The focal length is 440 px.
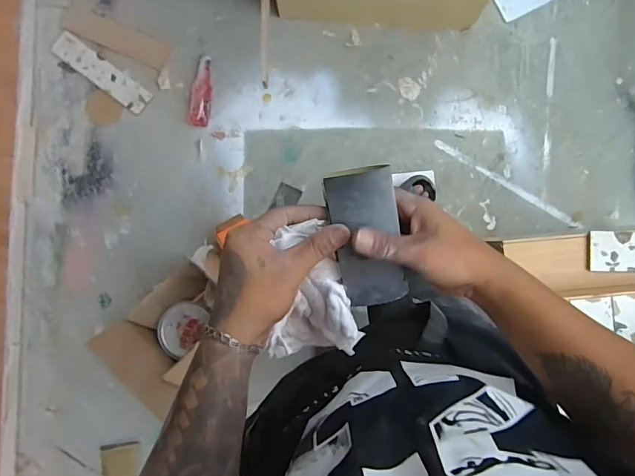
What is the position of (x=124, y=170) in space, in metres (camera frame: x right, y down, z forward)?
(-0.544, -0.195, 1.325)

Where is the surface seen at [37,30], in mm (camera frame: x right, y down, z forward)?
(-753, -568, 1289)

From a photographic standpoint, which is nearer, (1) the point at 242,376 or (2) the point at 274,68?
(1) the point at 242,376

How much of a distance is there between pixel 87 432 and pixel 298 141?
104.8 cm

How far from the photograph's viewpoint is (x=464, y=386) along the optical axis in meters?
0.358

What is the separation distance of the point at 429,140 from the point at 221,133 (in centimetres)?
61.2

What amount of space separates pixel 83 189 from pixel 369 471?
127.5 cm

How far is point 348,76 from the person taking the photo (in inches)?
51.76

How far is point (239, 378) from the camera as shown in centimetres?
35.6

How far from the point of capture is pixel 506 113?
4.203 ft

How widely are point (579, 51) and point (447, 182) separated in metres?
0.601

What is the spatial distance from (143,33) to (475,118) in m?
0.990

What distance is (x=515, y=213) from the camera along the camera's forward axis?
1277mm

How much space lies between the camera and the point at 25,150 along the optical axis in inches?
50.71

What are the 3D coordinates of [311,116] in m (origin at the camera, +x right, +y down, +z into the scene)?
(-0.013, -0.367, 1.326)

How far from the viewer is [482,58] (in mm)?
1307

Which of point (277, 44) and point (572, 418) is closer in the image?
point (572, 418)

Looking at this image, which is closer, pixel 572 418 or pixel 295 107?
pixel 572 418

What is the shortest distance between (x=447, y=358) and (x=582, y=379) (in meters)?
0.129

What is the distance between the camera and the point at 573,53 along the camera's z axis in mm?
1298

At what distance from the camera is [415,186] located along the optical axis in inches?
47.85
